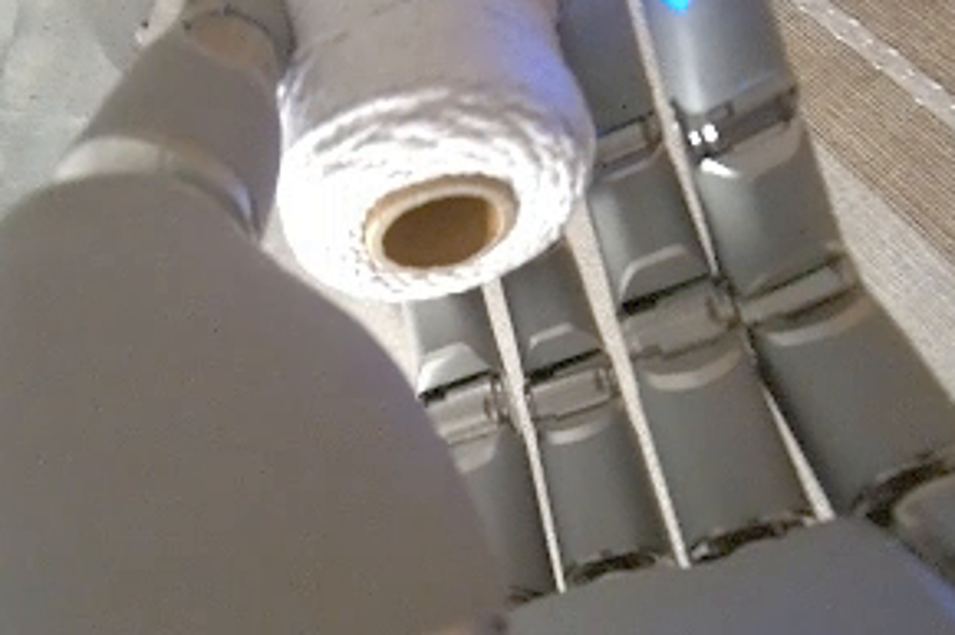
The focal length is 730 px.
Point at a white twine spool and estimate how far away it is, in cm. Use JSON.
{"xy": [433, 100], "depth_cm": 10.1}
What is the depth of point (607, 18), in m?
0.126
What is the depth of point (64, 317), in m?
0.057
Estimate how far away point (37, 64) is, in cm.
99.0
